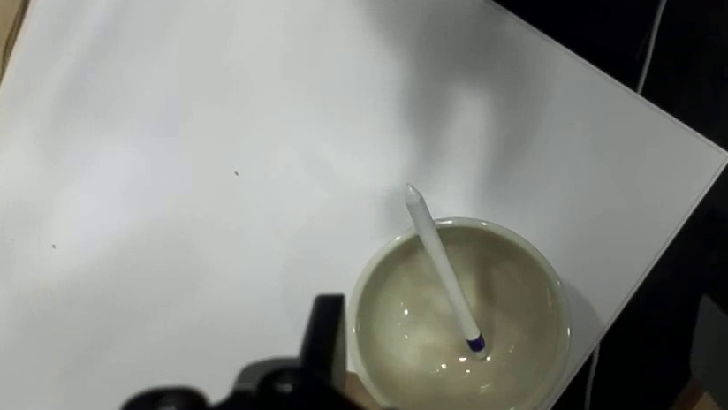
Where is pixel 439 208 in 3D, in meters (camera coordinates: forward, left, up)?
(0.435, -0.051, -0.003)

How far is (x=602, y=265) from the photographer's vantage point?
42.2cm

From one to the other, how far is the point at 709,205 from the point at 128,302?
3.313 ft

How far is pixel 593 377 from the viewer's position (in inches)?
44.87

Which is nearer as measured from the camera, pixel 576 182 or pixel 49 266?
pixel 576 182

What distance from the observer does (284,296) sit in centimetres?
44.9

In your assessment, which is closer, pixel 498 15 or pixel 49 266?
pixel 498 15

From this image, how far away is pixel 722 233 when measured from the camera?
3.629ft

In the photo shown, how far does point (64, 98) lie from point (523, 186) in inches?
12.57

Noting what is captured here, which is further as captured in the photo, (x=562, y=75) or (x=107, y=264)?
(x=107, y=264)

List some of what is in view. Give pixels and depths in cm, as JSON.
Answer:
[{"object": "white marker", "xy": [444, 269], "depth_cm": 39.8}, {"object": "pale bowl", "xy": [392, 348], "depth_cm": 42.3}]

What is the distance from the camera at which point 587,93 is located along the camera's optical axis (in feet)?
1.387

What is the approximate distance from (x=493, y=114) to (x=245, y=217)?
0.182 meters

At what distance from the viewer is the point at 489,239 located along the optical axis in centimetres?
38.3

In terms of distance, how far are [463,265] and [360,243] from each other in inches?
2.86

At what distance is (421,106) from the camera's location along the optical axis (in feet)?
1.430

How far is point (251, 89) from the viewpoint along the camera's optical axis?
1.469 feet

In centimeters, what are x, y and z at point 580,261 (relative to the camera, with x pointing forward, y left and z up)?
(42.4, -14.4, -3.8)
